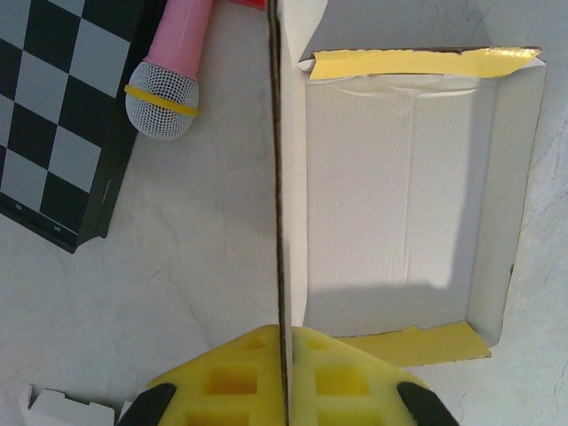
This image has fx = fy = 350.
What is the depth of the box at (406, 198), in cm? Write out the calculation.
Physical span ≈ 21.0 cm
Endpoints: (406, 49), (406, 365)
Span in the image = 365 - 49 = 316 px
Distance = focal length × physical span / span in the image = 350 × 21.0 / 316 = 23.3 cm
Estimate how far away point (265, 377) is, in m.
0.066
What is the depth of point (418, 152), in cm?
23.9
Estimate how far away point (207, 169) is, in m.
0.291
